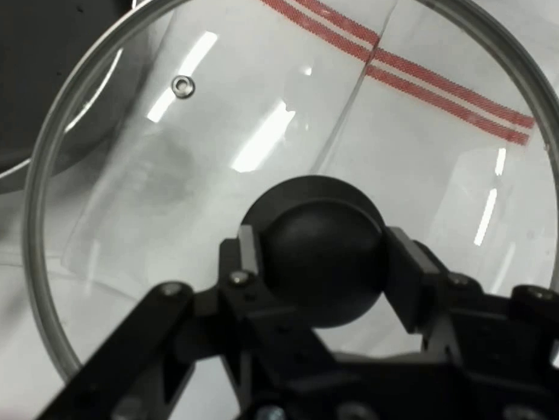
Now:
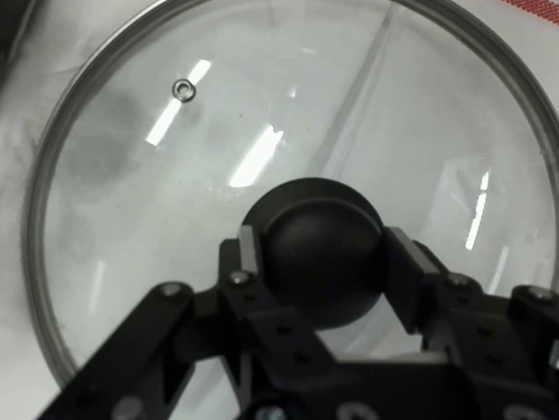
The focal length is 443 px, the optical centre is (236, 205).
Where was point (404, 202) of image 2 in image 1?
hidden
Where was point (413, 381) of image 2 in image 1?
on the gripper
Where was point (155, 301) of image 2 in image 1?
on the gripper
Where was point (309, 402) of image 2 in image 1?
on the gripper
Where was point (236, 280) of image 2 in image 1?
on the gripper
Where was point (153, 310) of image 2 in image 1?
on the gripper
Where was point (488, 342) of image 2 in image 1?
on the gripper
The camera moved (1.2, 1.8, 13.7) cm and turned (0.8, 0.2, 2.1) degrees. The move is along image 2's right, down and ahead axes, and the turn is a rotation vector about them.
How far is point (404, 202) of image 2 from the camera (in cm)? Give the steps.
Same point in image 1: hidden, so can't triangulate
Depth ≈ 21.7 cm
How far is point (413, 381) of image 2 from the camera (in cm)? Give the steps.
Same point in image 1: it moves with the camera, so can't triangulate
Depth ≈ 9.2 cm
